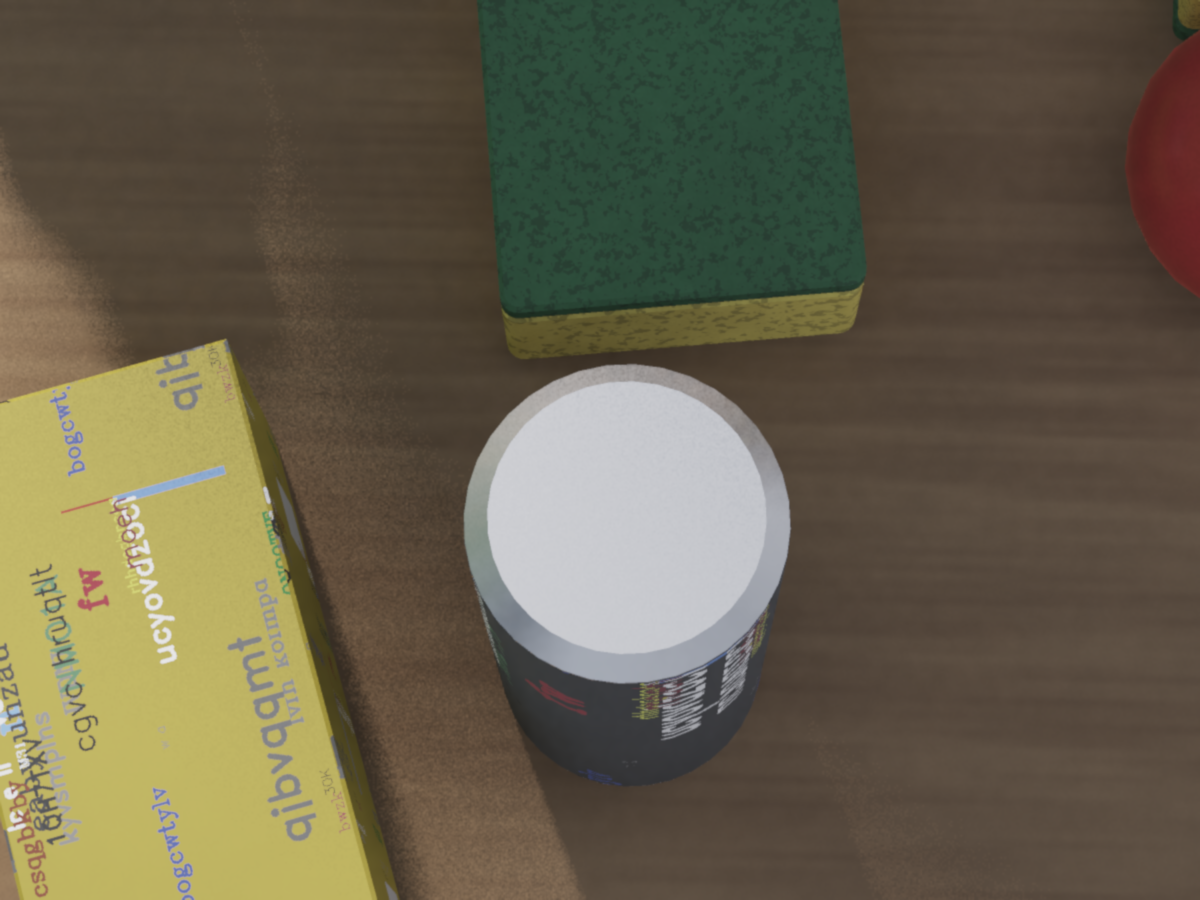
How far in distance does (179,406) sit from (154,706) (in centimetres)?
5.6

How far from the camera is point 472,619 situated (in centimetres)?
60.8

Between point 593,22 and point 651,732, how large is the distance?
156mm

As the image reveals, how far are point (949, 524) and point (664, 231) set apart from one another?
87 millimetres

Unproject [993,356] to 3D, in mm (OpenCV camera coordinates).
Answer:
(83, -20, 620)

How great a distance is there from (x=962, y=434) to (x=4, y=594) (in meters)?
0.203

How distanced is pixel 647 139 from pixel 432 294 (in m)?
0.062

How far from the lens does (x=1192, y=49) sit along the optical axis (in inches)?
23.14

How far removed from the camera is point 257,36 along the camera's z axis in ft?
2.100

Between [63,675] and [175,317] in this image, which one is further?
[175,317]

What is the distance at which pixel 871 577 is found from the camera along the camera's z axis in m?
0.609

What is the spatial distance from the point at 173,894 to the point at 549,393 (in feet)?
0.383

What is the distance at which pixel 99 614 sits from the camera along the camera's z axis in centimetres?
53.4

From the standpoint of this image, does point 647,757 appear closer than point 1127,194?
Yes

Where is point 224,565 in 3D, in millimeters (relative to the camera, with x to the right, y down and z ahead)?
(-68, 21, 536)

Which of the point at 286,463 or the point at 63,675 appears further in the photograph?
the point at 286,463

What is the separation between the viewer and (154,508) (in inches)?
21.20

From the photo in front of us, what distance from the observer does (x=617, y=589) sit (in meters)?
0.473

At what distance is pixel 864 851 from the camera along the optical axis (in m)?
0.596

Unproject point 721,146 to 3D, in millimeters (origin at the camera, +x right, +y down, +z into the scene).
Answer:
(24, -61, 593)

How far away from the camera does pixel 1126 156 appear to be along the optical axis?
0.602 metres
